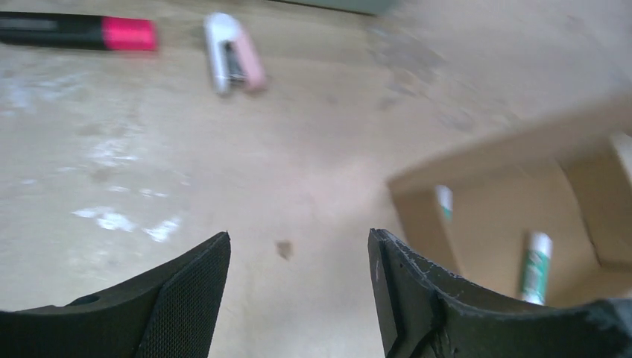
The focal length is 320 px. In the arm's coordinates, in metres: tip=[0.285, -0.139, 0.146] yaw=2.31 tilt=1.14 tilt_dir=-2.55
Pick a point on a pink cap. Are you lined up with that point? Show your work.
Pink cap: pixel (128, 33)
Going straight down, the gripper lands at: (260, 250)
Gap right in the picture ≈ -0.121 m
Gap up in the picture ≈ 0.166 m
Picture right, in the arm's axes = (cos(yaw), sin(yaw)) = (cos(2.31), sin(2.31)) = (-0.674, 0.739)
Picture up, in the arm's axes = (-sin(yaw), cos(yaw)) = (-0.739, -0.674)
Move = gap right × picture right + gap up × picture up = -0.121 × (-0.674, 0.739) + 0.166 × (-0.739, -0.674) = (-0.041, -0.201) m
New position = tip + move = (0.285, -0.139) + (-0.041, -0.201) = (0.244, -0.340) m
Distance to move = √((-0.041)² + (-0.201)²) = 0.205 m
Lined up (within 0.02 m)? 0.205 ≥ 0.02, so no
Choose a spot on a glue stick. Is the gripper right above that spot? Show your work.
Glue stick: pixel (540, 244)
Going straight down, the gripper lands at: (260, 250)
Gap right in the picture ≈ 0.302 m
Gap up in the picture ≈ 0.013 m
Picture right, in the arm's axes = (cos(yaw), sin(yaw)) = (cos(2.31), sin(2.31)) = (-0.674, 0.739)
Picture up, in the arm's axes = (-sin(yaw), cos(yaw)) = (-0.739, -0.674)
Move = gap right × picture right + gap up × picture up = 0.302 × (-0.674, 0.739) + 0.013 × (-0.739, -0.674) = (-0.213, 0.214) m
New position = tip + move = (0.285, -0.139) + (-0.213, 0.214) = (0.072, 0.075) m
Distance to move = √((-0.213)² + 0.214²) = 0.302 m
Lined up (within 0.02 m)? 0.302 ≥ 0.02, so no
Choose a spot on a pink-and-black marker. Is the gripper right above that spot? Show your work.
Pink-and-black marker: pixel (31, 29)
Going straight down, the gripper lands at: (260, 250)
Gap right in the picture ≈ -0.183 m
Gap up in the picture ≈ 0.153 m
Picture right, in the arm's axes = (cos(yaw), sin(yaw)) = (cos(2.31), sin(2.31)) = (-0.674, 0.739)
Picture up, in the arm's axes = (-sin(yaw), cos(yaw)) = (-0.739, -0.674)
Move = gap right × picture right + gap up × picture up = -0.183 × (-0.674, 0.739) + 0.153 × (-0.739, -0.674) = (0.010, -0.238) m
New position = tip + move = (0.285, -0.139) + (0.010, -0.238) = (0.295, -0.377) m
Distance to move = √(0.010² + (-0.238)²) = 0.238 m
Lined up (within 0.02 m)? 0.238 ≥ 0.02, so no
